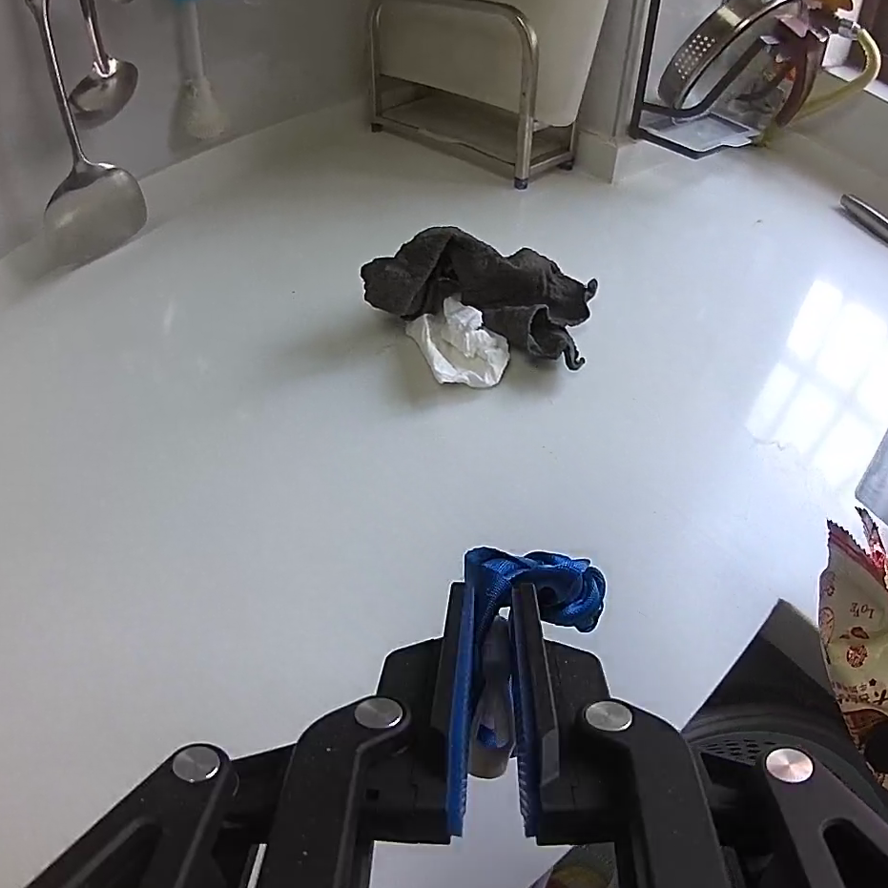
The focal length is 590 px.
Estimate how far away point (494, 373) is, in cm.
32.3
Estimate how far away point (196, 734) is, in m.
0.206
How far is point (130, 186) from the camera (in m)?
0.378
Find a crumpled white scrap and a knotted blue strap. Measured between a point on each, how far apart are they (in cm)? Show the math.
Crumpled white scrap: pixel (460, 356), depth ≈ 32.2 cm
Knotted blue strap: pixel (550, 585), depth ≈ 12.6 cm
Offset across the image ≈ 8.9 cm
Depth offset = 32.2 - 12.6 = 19.6 cm
Straight-line distance = √(offset across the image² + depth offset²) = √(8.9² + 19.6²) = 21.5 cm
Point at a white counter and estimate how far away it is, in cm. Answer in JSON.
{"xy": [159, 542], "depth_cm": 26.0}
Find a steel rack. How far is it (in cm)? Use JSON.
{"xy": [527, 106], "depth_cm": 42.3}
